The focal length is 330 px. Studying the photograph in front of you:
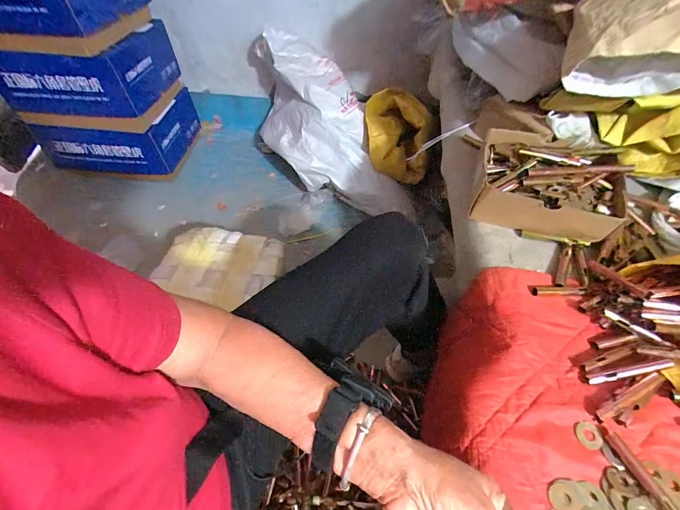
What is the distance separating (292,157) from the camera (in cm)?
100.5

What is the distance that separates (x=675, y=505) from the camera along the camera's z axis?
287 mm

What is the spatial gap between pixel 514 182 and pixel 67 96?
43.63 inches

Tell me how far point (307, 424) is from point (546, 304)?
1.061 feet

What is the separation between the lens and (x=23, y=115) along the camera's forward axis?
0.93 metres

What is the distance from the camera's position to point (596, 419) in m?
0.33

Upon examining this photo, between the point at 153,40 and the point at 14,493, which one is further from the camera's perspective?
the point at 153,40

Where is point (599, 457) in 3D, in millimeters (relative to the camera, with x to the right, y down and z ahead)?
(250, 195, 316)

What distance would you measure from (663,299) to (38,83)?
1.34 m

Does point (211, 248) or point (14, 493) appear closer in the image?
point (14, 493)

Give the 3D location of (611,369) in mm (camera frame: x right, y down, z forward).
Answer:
(295, 125, 356)

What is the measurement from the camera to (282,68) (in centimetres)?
99.4

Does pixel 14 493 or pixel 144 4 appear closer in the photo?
pixel 14 493

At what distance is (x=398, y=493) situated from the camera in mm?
243

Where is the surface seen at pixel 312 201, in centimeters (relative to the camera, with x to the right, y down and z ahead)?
(-8.8, -17.3, 105.6)

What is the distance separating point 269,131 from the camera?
1.16m

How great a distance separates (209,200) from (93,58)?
0.48 metres

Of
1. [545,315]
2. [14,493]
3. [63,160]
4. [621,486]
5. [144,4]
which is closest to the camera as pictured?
[14,493]

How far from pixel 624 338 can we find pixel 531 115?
0.38 m

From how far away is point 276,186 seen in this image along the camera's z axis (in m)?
1.14

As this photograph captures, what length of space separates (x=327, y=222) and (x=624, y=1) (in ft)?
2.63

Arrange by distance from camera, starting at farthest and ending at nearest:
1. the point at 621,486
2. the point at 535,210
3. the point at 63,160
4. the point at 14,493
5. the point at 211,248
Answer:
the point at 63,160, the point at 211,248, the point at 535,210, the point at 621,486, the point at 14,493

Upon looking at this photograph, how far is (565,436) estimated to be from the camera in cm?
32.6
